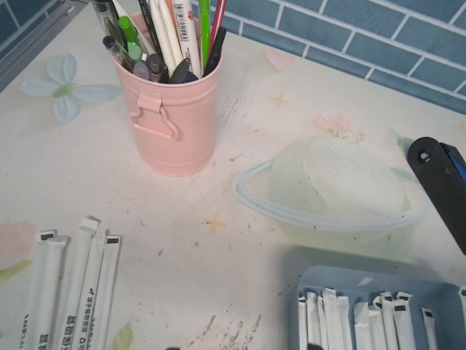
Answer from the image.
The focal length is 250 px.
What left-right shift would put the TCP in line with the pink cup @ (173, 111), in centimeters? That's 5.9 centimeters to the left.
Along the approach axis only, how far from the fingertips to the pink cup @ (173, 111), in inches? About 6.3 inches, forward only.
